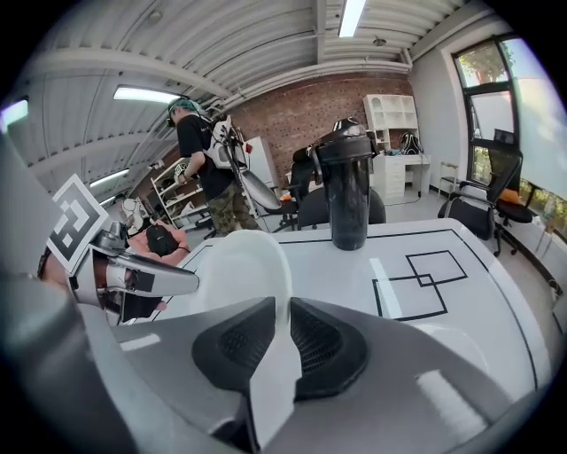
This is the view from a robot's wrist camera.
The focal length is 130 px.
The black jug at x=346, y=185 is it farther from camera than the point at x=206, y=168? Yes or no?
No
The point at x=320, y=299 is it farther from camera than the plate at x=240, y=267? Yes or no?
Yes
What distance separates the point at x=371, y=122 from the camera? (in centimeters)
~178.8 cm
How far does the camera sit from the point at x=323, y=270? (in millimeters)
~221 mm
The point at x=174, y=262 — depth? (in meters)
~1.421 m
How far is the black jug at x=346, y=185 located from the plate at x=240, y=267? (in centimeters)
~18.0 cm
